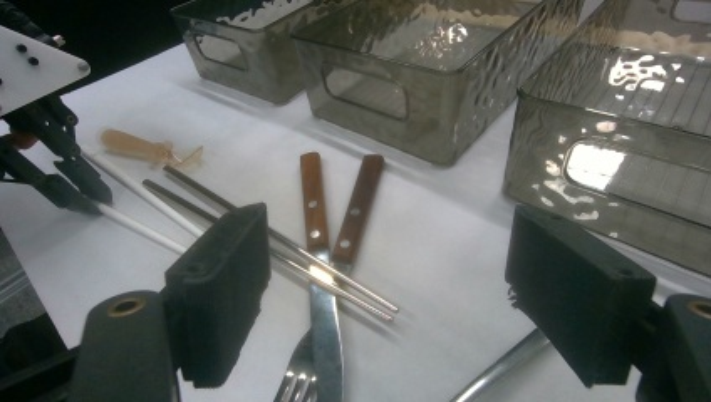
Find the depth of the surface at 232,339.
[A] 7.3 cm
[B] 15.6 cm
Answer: [A]
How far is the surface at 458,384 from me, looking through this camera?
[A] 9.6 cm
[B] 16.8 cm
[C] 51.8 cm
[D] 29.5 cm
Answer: [B]
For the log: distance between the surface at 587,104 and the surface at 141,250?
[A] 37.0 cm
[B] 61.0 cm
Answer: [A]
